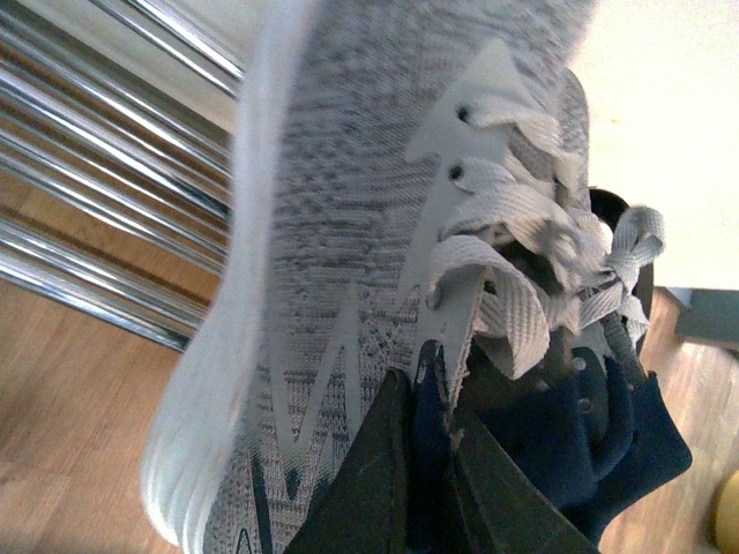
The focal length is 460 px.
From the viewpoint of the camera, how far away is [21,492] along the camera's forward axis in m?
0.59

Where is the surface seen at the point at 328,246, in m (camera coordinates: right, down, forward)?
(-0.010, -0.009, 0.116)

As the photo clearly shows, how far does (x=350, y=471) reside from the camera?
0.07 m

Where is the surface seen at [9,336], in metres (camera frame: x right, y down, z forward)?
(-0.462, 0.068, 0.586)

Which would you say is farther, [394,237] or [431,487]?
[394,237]

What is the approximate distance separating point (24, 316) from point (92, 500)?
27.0cm

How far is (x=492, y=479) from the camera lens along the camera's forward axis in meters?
0.07

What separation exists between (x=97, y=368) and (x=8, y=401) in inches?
4.07

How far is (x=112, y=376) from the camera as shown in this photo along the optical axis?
0.65 m

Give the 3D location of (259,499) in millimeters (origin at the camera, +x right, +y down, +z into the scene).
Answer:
(-27, 52, 111)

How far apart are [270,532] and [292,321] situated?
0.163ft

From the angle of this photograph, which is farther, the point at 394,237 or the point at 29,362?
the point at 29,362

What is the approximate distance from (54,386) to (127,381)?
0.286ft

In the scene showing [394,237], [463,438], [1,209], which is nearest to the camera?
[463,438]

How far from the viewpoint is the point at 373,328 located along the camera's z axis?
0.10m

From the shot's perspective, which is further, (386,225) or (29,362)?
(29,362)

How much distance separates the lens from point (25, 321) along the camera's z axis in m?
0.60

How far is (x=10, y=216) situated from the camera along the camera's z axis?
542 mm

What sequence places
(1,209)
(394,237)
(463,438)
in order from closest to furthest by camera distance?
(463,438) → (394,237) → (1,209)

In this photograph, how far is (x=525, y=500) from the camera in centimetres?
6.1

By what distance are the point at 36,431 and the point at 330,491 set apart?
0.71 metres

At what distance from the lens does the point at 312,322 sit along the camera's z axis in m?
0.12
